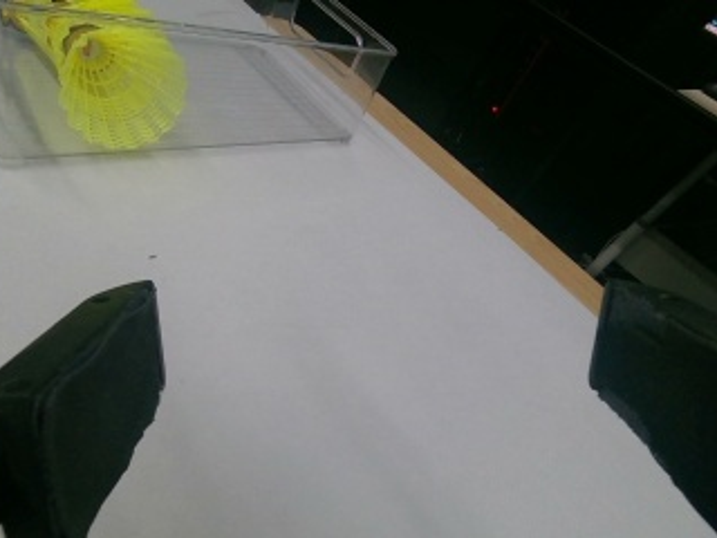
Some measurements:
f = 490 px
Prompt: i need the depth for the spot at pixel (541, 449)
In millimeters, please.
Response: About 247 mm

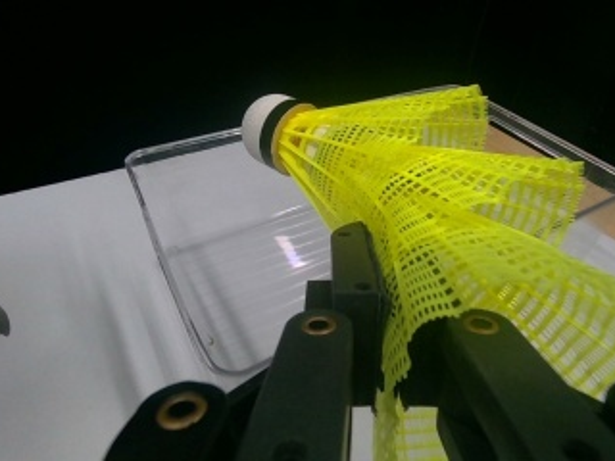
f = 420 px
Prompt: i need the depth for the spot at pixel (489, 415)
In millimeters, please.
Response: About 55 mm

